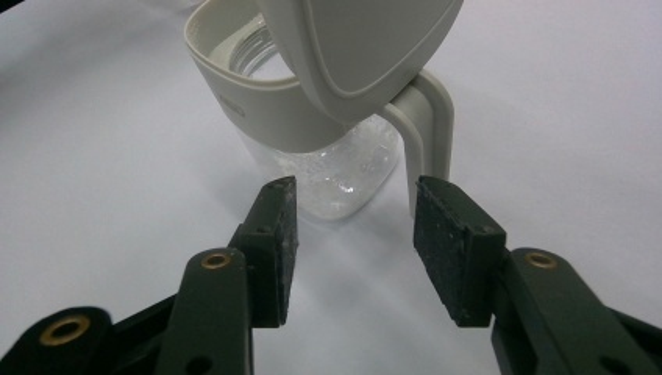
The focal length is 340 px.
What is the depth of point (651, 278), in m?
0.15
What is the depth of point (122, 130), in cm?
27.2
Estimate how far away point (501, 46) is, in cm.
24.3
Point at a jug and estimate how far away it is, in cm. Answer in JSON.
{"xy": [325, 99], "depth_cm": 8.5}
